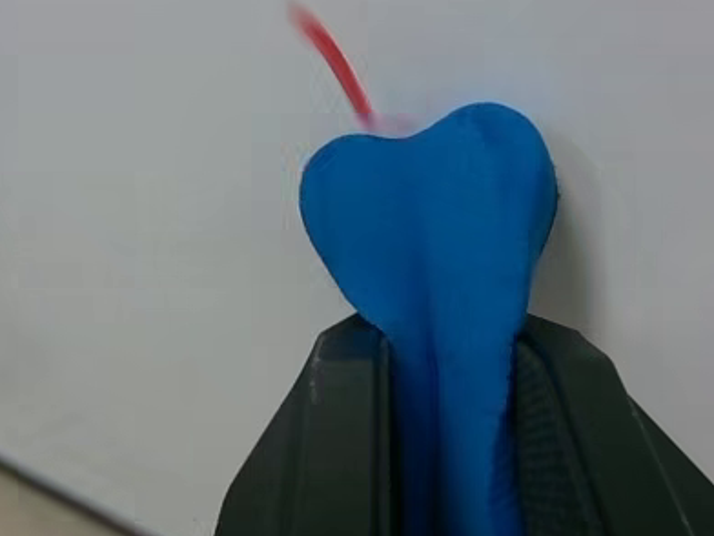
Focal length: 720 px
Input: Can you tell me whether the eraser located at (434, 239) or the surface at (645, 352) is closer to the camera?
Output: eraser located at (434, 239)
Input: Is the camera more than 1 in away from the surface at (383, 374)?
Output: yes
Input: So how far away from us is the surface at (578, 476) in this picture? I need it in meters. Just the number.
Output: 0.066
